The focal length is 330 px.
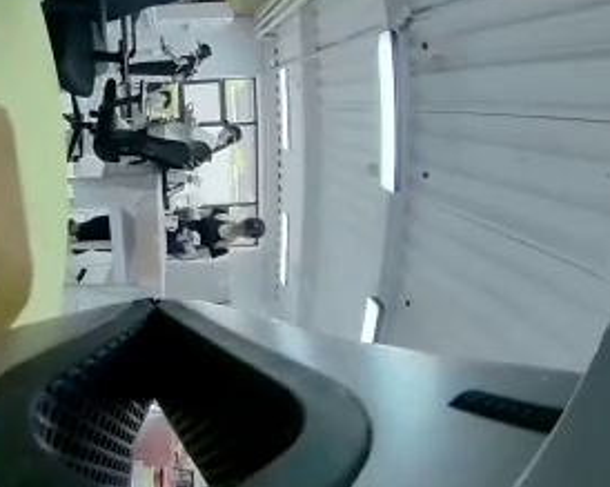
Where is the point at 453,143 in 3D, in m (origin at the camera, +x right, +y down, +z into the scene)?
(1.216, -0.724, 2.795)

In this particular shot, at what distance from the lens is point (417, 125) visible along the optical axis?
10.251 ft

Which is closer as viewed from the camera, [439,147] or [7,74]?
[7,74]

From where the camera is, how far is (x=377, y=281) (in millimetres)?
3870

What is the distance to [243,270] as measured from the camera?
17.671 feet

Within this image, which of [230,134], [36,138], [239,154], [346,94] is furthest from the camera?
[239,154]

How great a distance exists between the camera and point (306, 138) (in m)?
4.858

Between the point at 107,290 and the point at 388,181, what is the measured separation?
234.6cm

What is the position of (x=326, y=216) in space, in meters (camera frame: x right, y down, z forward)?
(0.308, -0.379, 5.194)

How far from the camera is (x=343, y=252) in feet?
15.427

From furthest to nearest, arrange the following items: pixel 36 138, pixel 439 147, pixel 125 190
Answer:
pixel 439 147 > pixel 125 190 > pixel 36 138

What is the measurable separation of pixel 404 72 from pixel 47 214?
3.376m

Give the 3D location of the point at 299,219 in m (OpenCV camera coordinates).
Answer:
(-0.076, -0.360, 5.303)

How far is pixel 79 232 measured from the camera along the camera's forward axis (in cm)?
240.3

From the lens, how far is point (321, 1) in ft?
13.397

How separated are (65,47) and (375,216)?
10.792 ft

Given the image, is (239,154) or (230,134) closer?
(230,134)

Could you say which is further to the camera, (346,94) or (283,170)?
(283,170)

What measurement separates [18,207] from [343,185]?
4537mm

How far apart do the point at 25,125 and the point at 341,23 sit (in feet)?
14.619

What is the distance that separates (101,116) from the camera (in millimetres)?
2011

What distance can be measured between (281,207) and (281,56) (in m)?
2.277

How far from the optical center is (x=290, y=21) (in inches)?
172.48
